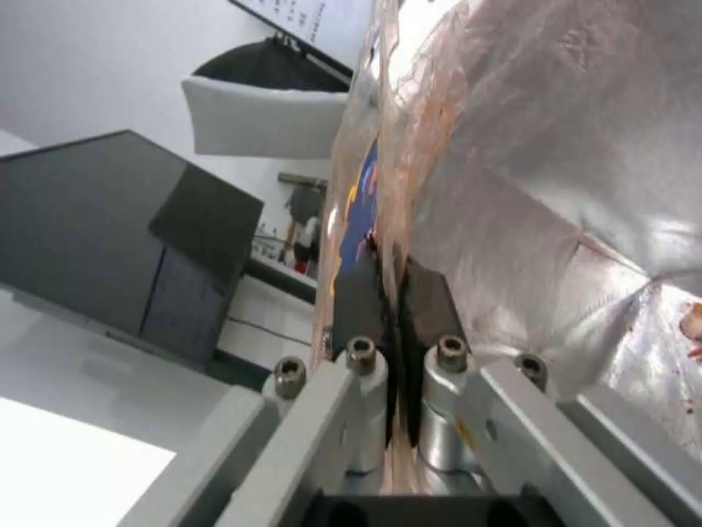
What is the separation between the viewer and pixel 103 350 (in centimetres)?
82.8

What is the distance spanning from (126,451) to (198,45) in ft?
6.899

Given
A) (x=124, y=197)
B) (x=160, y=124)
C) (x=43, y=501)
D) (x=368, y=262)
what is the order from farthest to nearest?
(x=160, y=124) → (x=124, y=197) → (x=43, y=501) → (x=368, y=262)

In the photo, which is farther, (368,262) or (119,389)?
(119,389)

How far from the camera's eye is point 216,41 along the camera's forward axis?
2.268 meters

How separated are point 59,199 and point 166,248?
233 mm

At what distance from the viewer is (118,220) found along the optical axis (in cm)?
87.7

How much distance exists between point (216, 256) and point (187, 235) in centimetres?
9.4

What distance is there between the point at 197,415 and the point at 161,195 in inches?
21.73

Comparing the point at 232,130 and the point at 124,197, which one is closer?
the point at 124,197

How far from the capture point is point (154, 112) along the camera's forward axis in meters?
2.356

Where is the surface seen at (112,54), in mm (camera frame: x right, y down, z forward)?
(-1511, -989, 2219)

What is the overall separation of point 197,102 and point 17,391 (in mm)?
941

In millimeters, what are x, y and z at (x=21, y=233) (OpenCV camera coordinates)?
(-633, -45, 676)

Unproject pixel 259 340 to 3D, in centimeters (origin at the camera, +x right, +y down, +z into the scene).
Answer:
(-29.8, 18.4, 114.6)

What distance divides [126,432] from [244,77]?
3.477 ft

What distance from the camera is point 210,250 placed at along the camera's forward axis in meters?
1.019

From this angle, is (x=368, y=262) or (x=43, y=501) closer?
(x=368, y=262)

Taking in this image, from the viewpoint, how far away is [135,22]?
2.182 metres

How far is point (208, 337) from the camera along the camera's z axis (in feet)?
2.551

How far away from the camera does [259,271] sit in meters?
1.354

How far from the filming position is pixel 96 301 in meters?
0.659

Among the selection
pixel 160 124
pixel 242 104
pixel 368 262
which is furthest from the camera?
pixel 160 124
